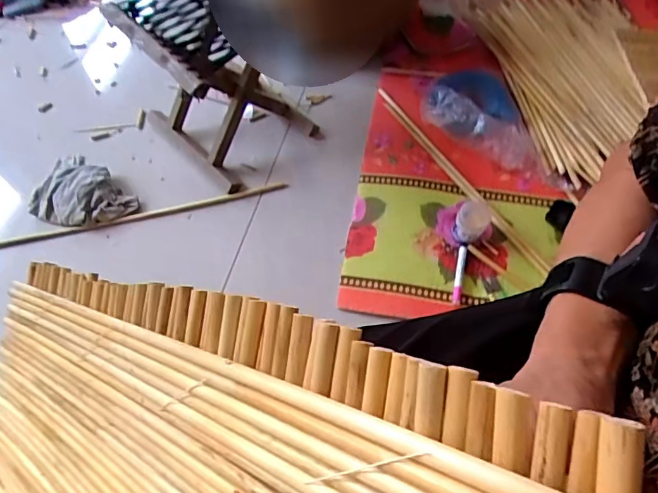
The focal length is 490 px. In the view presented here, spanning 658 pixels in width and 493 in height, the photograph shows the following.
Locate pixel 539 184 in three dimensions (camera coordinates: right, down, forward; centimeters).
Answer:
(37.6, -11.1, 87.3)

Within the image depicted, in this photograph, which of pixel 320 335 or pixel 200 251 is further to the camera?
pixel 200 251

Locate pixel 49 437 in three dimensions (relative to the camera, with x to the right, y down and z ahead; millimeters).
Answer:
(-204, 140, 356)

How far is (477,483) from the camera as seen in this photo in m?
0.135

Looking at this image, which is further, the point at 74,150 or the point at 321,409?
the point at 74,150

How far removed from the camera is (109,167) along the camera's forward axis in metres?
0.911

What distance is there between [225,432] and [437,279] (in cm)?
61.1

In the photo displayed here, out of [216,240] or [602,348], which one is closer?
[602,348]

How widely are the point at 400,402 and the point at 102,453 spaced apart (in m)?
0.220

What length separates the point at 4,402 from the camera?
0.431 m

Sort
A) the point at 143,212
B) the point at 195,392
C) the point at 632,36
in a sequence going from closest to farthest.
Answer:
the point at 195,392, the point at 143,212, the point at 632,36

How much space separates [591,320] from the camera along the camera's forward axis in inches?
10.96

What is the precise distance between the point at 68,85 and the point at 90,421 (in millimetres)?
928

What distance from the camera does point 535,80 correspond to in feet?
3.132

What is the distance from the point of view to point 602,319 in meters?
0.278

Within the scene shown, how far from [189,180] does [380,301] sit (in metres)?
0.420

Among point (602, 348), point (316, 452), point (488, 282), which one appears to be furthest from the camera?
point (488, 282)

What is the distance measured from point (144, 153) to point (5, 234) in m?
0.275

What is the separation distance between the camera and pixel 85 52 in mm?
1103

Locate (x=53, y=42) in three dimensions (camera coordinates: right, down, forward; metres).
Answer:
(-0.597, -0.443, 1.057)

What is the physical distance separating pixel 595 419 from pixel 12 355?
1.547 ft

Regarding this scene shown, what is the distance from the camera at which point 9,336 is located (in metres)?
0.448

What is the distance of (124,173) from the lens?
91.6 cm
